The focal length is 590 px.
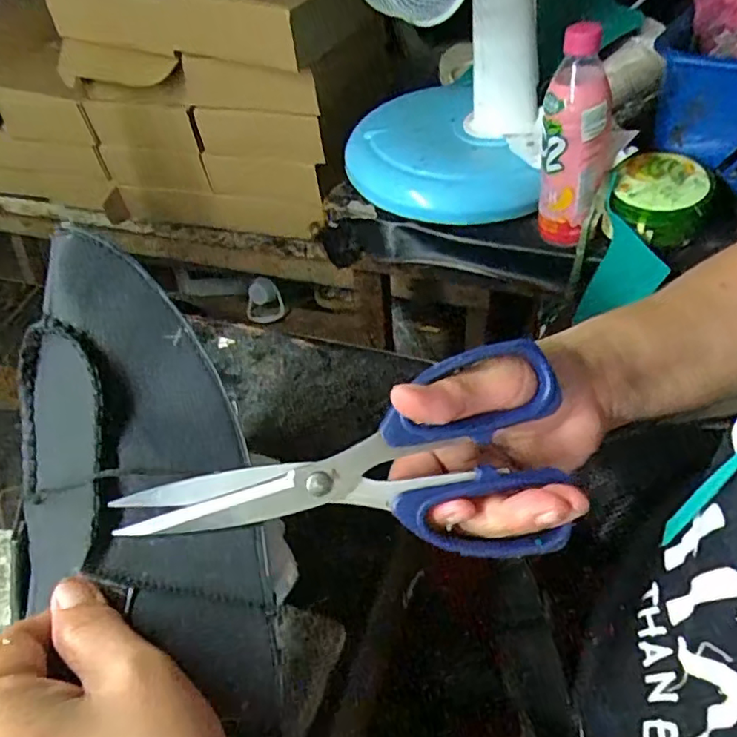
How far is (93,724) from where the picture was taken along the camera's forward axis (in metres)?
0.161

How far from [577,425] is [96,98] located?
990 millimetres

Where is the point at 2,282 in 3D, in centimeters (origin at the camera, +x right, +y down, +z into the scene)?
(-34.4, -8.1, 55.9)

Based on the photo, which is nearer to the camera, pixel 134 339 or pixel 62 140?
pixel 134 339

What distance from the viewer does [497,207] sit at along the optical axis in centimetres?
67.6

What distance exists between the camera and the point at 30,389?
11.46 inches

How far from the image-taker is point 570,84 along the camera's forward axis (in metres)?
0.539

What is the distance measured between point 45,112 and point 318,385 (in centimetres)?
94.3

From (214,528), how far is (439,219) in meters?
0.527

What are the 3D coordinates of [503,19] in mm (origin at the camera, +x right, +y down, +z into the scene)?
(144, -373, 634)

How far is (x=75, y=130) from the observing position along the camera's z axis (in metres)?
1.050

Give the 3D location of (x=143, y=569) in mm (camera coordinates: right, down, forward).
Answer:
(-88, 79, 232)

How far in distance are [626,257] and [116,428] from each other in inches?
20.29

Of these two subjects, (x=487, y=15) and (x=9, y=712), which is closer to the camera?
(x=9, y=712)

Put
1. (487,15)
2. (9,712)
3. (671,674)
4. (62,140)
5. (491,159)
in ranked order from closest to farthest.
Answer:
1. (9,712)
2. (671,674)
3. (487,15)
4. (491,159)
5. (62,140)

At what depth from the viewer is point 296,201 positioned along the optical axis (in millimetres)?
1032

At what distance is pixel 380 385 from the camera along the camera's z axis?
0.413m

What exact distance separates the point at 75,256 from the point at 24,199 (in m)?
1.211

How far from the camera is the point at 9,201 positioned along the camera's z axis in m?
1.303

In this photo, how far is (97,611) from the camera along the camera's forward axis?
20.3 centimetres

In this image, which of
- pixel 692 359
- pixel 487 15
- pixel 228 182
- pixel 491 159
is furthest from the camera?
pixel 228 182

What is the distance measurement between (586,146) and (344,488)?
455 millimetres

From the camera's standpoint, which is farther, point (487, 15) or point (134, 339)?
point (487, 15)
